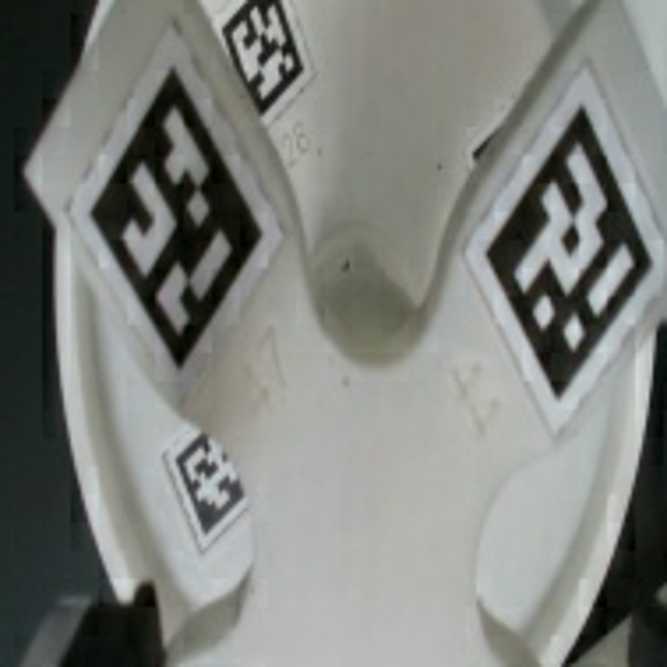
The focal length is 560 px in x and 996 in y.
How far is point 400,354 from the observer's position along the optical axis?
96 millimetres

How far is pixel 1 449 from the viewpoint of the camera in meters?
0.217

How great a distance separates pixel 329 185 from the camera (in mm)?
199

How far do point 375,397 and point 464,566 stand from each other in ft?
0.080

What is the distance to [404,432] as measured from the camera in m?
0.097

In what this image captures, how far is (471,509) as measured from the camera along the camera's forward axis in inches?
3.87

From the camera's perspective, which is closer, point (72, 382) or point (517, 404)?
point (517, 404)

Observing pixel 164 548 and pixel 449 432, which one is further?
pixel 164 548

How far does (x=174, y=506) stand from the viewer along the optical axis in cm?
21.3

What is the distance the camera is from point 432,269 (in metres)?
0.202

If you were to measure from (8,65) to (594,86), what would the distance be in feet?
0.631

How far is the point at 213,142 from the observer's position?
0.294 ft

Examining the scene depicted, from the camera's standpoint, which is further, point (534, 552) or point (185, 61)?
point (534, 552)

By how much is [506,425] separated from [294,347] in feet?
0.122

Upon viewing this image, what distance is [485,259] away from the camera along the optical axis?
3.60 inches

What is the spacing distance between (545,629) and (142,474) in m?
0.157

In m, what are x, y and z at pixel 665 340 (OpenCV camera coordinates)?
(0.125, 0.001, 0.205)

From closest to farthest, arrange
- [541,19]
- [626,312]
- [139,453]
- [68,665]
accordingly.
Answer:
[68,665] → [626,312] → [541,19] → [139,453]

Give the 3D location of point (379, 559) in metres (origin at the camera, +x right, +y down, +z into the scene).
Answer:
(0.008, 0.023, 0.101)

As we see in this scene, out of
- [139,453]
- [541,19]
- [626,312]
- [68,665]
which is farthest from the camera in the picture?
[139,453]

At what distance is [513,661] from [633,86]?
0.061 meters

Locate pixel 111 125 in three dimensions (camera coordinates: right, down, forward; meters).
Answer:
(-0.035, -0.018, 0.090)

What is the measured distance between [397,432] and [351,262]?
0.103m
